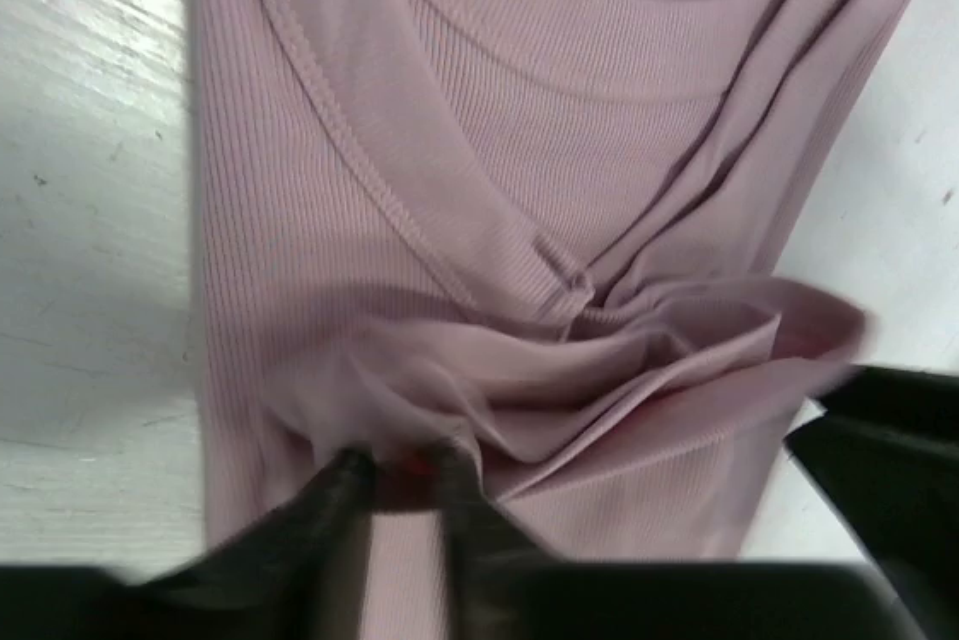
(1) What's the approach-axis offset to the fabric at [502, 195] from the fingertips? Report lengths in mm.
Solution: Approximately 66 mm.
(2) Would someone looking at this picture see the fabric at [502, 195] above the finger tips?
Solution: Yes.
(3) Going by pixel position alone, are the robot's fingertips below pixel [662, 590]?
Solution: No.
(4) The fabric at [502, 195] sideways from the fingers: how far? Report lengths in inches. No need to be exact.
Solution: Probably 1 in to the right.
